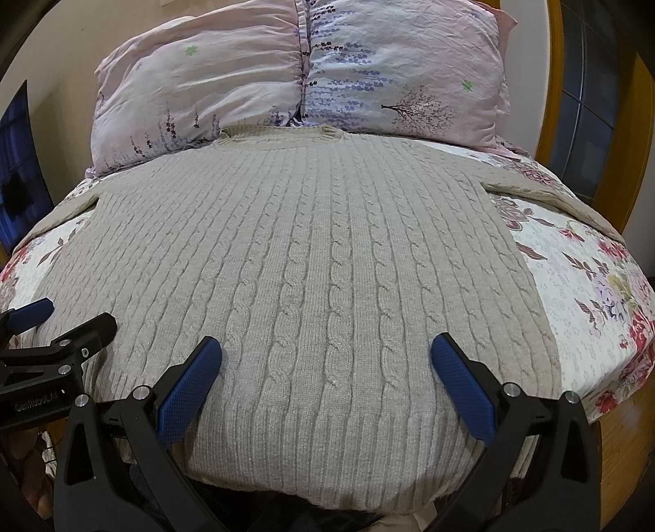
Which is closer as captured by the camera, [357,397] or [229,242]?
[357,397]

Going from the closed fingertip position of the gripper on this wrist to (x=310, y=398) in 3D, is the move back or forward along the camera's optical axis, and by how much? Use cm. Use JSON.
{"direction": "back", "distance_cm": 3.3}

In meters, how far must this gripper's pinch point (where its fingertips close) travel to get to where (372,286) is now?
0.038

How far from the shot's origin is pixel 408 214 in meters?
0.199

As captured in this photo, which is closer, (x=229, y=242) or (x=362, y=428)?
(x=362, y=428)

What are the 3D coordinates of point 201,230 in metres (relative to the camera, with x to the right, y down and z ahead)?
(-0.101, -0.029, 0.185)

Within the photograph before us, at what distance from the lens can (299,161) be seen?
0.969 ft

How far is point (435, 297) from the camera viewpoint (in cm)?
13.6

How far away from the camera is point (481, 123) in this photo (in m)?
0.378

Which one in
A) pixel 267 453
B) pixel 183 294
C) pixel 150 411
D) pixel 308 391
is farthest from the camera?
pixel 183 294

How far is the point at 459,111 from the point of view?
0.362m

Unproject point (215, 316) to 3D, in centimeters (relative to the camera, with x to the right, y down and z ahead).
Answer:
(-6.1, 2.7, 12.5)

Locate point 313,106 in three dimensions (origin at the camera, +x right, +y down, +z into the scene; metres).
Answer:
(-0.026, -0.299, 0.403)

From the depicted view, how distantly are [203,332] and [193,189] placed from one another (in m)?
0.198

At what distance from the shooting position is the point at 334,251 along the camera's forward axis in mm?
165

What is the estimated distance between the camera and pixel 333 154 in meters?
0.312

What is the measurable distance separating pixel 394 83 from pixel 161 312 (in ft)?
1.556

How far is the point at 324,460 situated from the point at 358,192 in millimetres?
211

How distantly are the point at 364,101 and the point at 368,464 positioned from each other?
0.490 metres

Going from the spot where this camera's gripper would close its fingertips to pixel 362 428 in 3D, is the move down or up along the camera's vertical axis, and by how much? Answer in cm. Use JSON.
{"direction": "down", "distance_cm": 2.9}

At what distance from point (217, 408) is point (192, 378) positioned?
0.84 inches

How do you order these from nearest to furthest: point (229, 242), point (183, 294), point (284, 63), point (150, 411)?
point (150, 411) < point (183, 294) < point (229, 242) < point (284, 63)

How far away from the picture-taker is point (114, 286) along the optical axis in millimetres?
138

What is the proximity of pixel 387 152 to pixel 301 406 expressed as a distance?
12.94 inches

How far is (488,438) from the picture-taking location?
0.051 meters

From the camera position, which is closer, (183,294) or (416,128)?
(183,294)

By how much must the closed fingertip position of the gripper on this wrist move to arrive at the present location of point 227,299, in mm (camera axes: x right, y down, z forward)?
(-58, -18, 5)
